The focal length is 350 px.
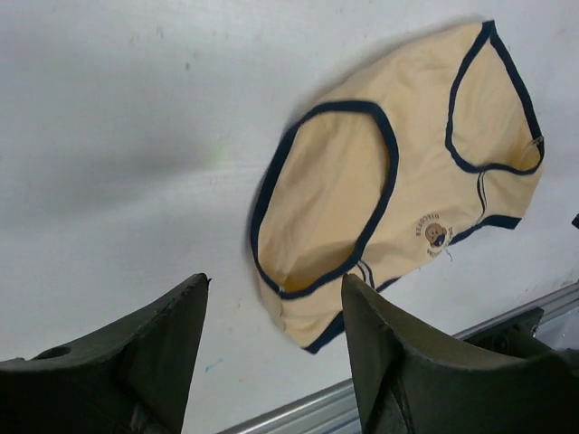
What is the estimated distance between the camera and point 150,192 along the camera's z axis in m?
0.188

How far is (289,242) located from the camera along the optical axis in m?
0.250

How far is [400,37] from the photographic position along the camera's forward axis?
0.747 ft

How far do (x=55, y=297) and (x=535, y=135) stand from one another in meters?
0.421

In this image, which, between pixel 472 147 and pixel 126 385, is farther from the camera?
pixel 472 147

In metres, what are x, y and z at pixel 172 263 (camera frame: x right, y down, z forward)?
(-0.074, 0.026, 0.211)

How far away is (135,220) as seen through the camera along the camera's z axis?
19.0 cm

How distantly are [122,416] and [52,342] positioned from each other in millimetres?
161

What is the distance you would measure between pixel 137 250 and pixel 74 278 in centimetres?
3.4

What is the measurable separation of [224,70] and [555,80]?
33.4 centimetres

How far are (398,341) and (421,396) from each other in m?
0.018

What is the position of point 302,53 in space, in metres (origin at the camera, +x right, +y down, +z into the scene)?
(0.004, -0.094, 0.199)

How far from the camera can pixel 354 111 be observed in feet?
0.734

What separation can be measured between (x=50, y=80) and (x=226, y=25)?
83 mm

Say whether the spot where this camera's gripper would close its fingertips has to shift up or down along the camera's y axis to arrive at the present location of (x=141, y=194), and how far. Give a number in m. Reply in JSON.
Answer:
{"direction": "up", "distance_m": 0.038}

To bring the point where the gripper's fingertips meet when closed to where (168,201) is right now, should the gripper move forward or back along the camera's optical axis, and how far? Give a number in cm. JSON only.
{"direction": "forward", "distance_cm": 4.6}

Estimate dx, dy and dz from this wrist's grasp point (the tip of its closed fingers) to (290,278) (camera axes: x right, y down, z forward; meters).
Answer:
(0.005, 0.018, 0.107)

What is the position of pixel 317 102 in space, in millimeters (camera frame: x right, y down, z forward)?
(14, -72, 216)

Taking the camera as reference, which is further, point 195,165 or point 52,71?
point 195,165

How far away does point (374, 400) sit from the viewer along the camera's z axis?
0.093 metres

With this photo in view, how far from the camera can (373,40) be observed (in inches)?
8.59

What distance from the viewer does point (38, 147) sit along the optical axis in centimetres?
15.5

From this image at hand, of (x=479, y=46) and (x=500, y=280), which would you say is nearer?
(x=479, y=46)

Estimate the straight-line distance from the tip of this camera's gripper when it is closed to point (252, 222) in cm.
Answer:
8.4

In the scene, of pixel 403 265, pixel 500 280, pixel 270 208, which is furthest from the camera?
pixel 500 280

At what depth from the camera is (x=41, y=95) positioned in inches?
5.81

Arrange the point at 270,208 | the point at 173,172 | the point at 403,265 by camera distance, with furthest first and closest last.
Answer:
the point at 403,265
the point at 270,208
the point at 173,172
